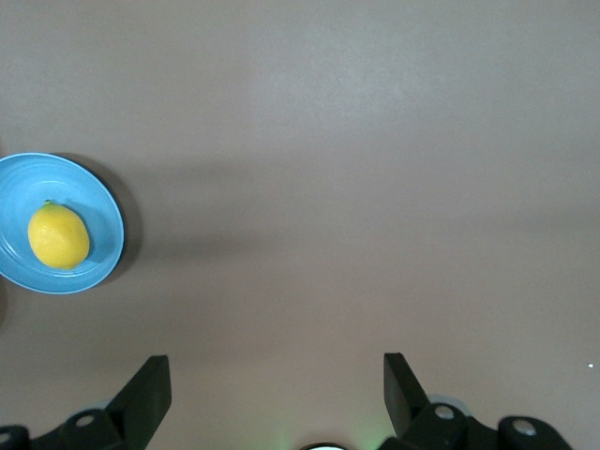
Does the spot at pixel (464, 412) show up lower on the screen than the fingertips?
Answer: Yes.
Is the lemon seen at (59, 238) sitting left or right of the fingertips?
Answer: My answer: left.
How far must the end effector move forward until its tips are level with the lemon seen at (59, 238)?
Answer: 29.8 cm in the pointing direction.
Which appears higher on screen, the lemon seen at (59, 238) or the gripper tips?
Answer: The lemon seen at (59, 238) is higher in the camera image.
